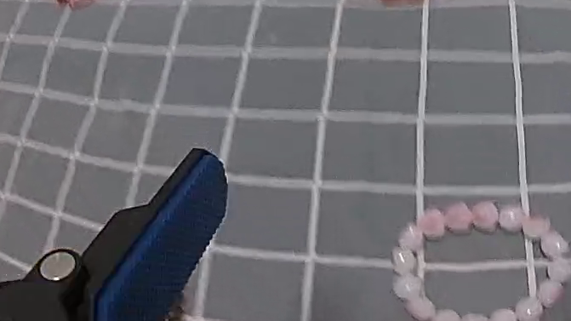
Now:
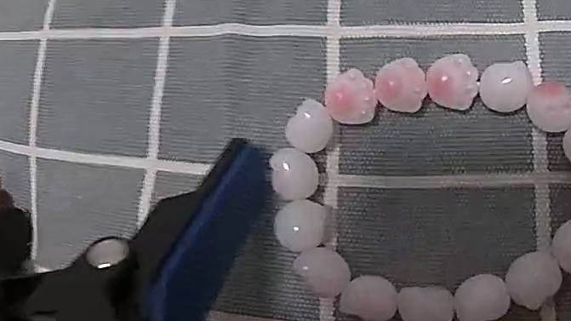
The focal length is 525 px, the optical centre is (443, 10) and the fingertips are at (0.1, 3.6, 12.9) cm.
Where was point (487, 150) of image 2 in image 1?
[502, 250]
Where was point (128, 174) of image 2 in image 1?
[296, 264]
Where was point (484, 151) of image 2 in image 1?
[501, 251]
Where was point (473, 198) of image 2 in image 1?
[496, 274]
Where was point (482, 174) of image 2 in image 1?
[500, 262]
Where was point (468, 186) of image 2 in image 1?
[493, 268]
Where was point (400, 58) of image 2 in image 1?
[457, 202]
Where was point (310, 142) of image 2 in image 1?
[411, 245]
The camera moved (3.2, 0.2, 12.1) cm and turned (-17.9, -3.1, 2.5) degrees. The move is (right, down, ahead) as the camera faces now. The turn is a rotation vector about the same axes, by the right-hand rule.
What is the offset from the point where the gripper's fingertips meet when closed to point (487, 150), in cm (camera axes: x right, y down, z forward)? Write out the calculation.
Same point in image 1: (502, 250)
Lens distortion: too large to triangulate
Depth by eye ≈ 11.7 cm
Right of the camera = (x − centre x) × depth ÷ focal length = (487 − 443) × 11.7 ÷ 525 = 1.0 cm
Down from the camera = (y − centre y) × depth ÷ focal length = (150 − 10) × 11.7 ÷ 525 = 3.1 cm
From the fingertips = (right, down, depth) − fingertips = (1.0, 3.1, 11.7) − (0.1, 3.6, 12.9) = (0.9, -0.5, -1.2) cm
Would the fingertips close on that exact spot? yes
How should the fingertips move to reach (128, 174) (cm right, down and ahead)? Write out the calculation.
Same point in image 1: (296, 264)
Lens distortion: too large to triangulate
Depth by eye ≈ 11.6 cm
Right of the camera ≈ -8.3 cm
Down from the camera ≈ 4.3 cm
From the fingertips = (right, down, depth) − fingertips = (-8.3, 4.3, 11.6) − (0.1, 3.6, 12.9) = (-8.4, 0.7, -1.3) cm
Would the fingertips close on that exact spot? no
